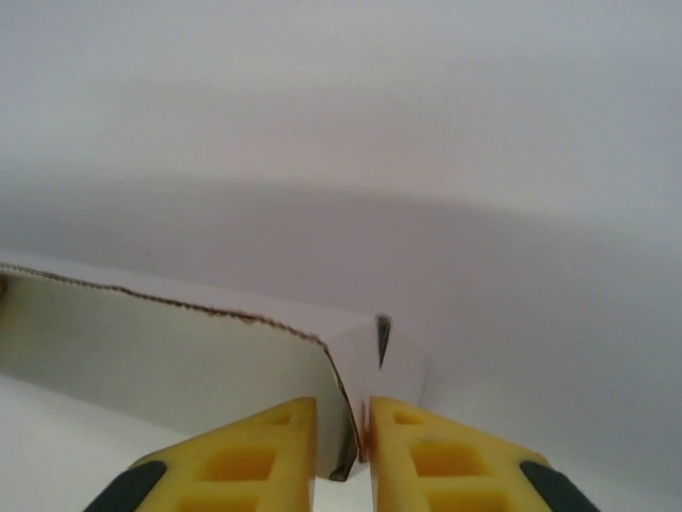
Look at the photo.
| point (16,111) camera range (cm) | 36.1 |
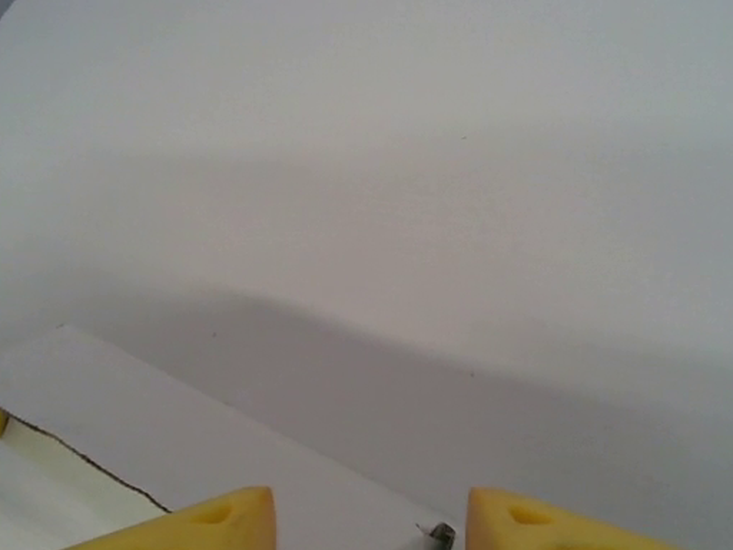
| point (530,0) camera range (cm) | 32.6 |
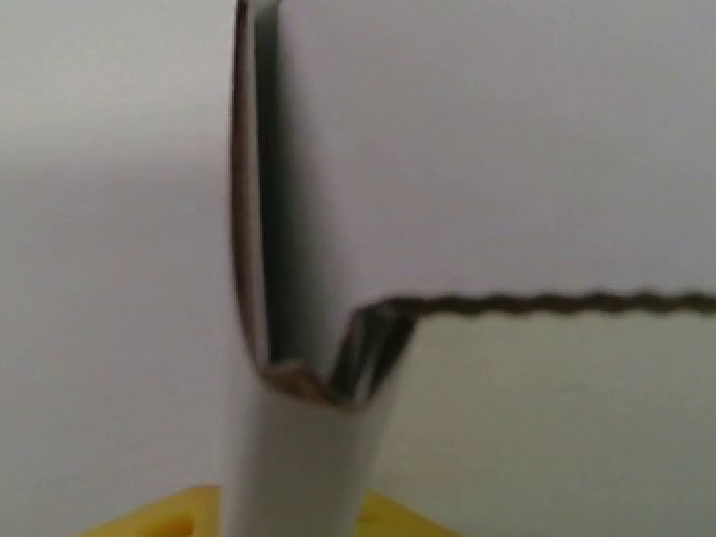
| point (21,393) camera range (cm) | 13.4 |
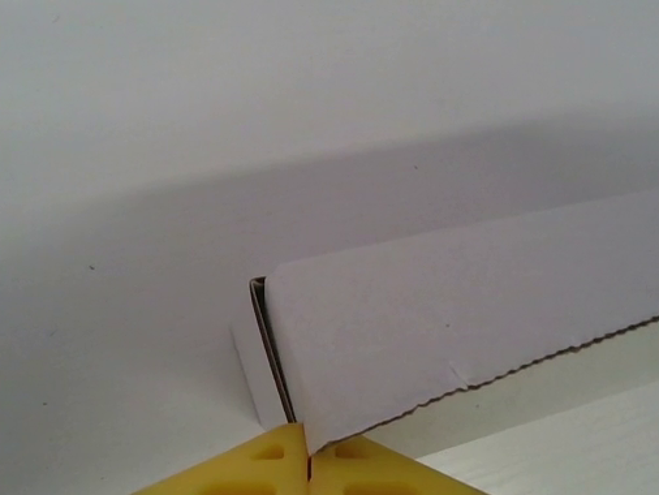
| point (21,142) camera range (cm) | 17.8 |
